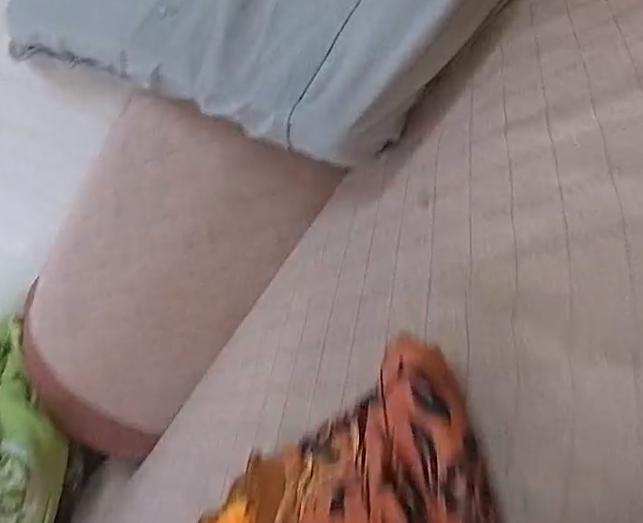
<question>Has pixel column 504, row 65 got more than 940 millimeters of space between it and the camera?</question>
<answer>No.</answer>
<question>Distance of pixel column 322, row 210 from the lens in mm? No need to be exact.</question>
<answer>566 millimeters.</answer>
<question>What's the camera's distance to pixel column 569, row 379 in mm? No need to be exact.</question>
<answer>236 millimeters.</answer>
